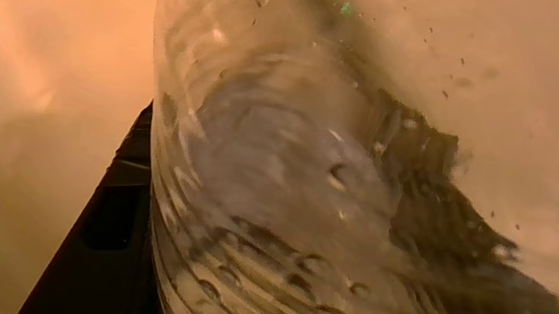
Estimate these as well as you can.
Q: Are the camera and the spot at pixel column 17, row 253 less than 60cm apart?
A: Yes.
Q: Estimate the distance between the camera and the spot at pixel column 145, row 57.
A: About 26.6cm.
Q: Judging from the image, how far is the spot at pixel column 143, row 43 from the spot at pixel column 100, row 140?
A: About 6.4cm.
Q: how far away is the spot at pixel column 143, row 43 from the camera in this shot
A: About 26.4cm.
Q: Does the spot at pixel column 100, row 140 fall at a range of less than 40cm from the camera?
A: Yes.
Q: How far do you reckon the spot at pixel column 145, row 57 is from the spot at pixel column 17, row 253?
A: About 13.4cm.
